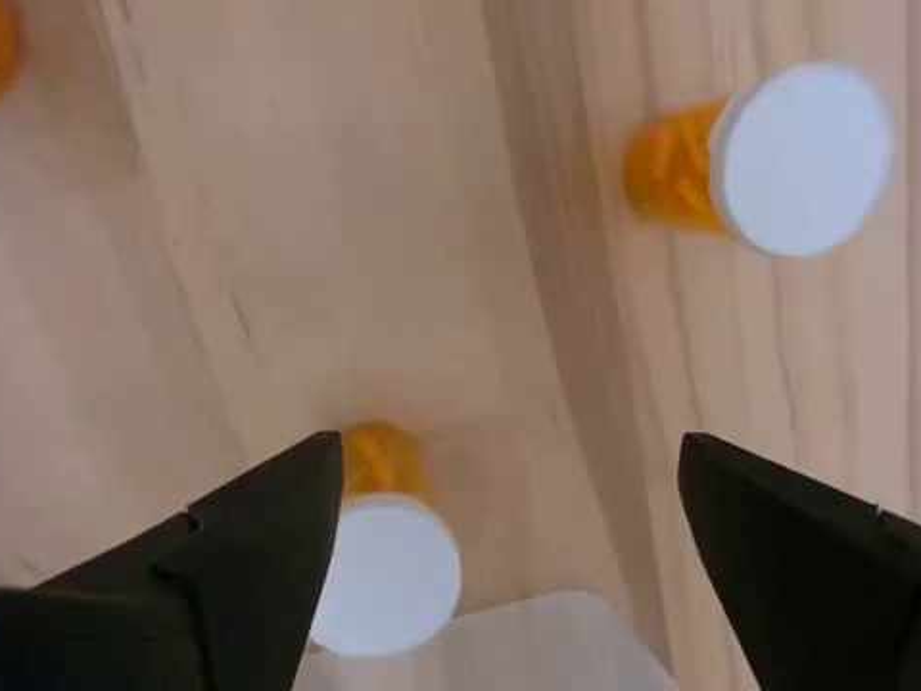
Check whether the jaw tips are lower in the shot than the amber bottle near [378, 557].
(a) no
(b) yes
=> a
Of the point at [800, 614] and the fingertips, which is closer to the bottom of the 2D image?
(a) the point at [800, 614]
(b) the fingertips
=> a
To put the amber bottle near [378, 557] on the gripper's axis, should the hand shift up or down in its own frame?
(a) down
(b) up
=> a
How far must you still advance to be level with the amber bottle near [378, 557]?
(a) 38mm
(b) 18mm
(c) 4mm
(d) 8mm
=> a
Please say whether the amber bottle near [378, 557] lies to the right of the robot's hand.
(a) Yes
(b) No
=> b
